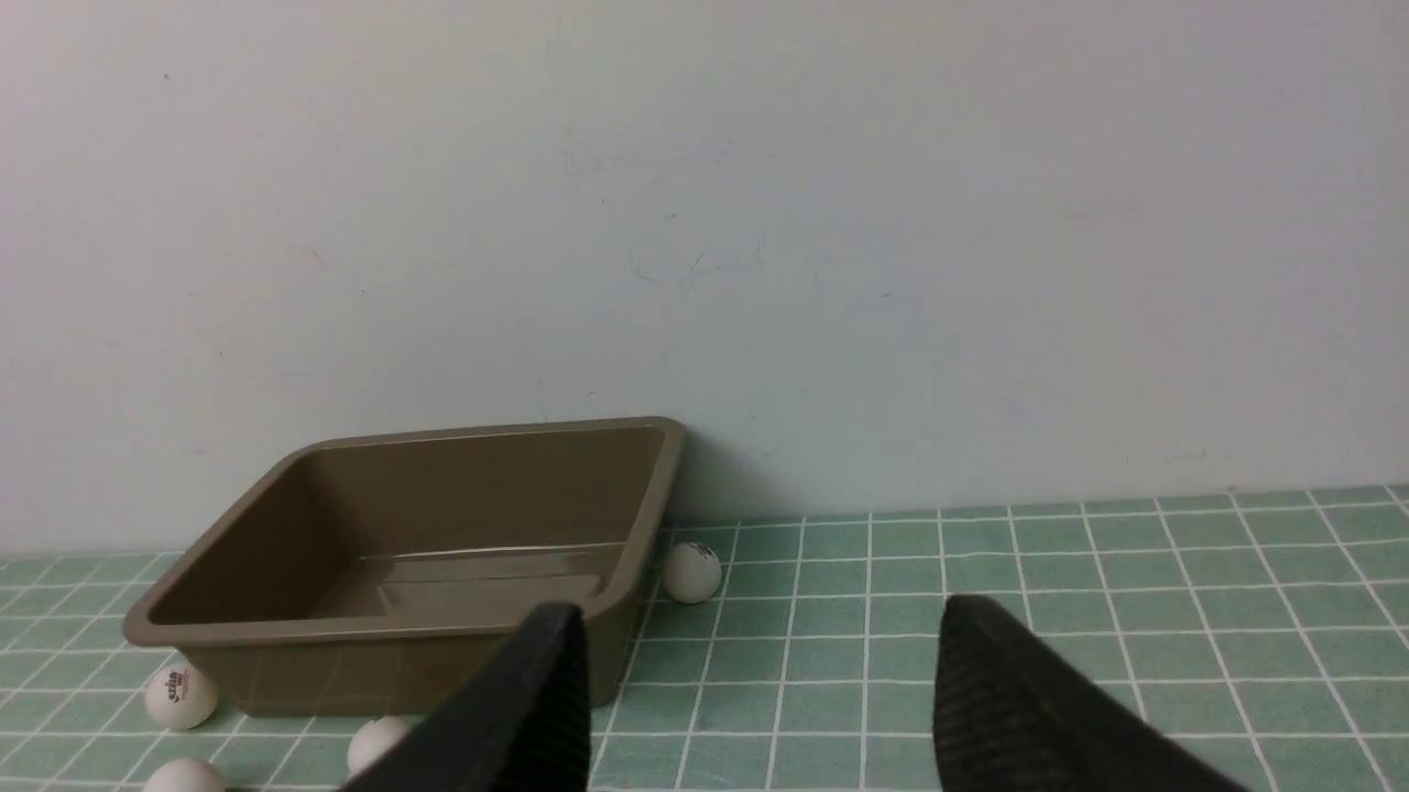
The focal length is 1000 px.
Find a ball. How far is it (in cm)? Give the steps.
Location: (691, 570)
Endpoints: (691, 542), (691, 603)
Size in the image = 603 - 542 = 61 px
Real size ≈ 3.9 cm
Distance from the camera = focal length * real size / size in the image = 1000 * 3.9 / 61 = 63.9 cm
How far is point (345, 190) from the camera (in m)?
0.66
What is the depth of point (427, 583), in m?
0.72
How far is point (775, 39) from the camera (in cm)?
57.5
